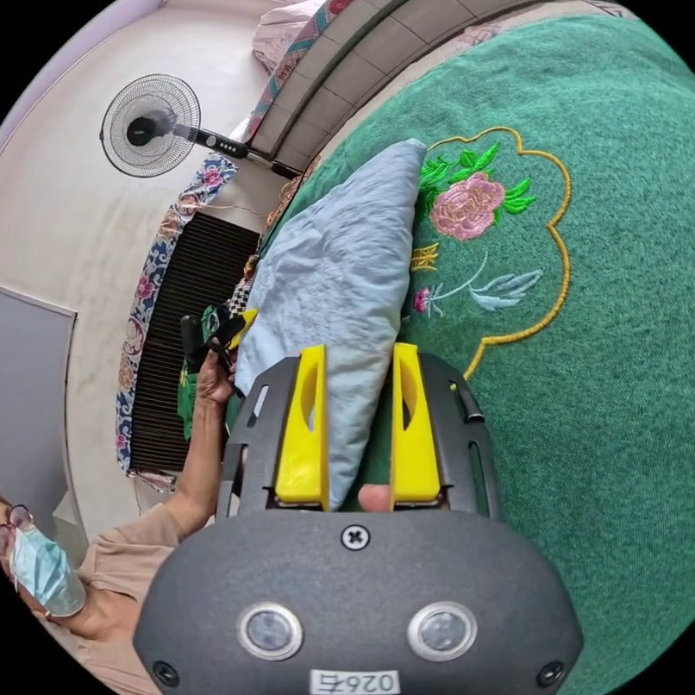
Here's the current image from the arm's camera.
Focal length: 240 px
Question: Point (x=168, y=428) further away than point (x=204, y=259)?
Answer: no

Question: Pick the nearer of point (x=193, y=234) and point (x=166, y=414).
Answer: point (x=166, y=414)

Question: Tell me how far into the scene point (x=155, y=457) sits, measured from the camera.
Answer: 1.88 meters

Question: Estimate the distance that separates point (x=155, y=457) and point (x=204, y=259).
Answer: 2.25 meters

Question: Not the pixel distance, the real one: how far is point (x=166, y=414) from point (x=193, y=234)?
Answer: 2.06 meters

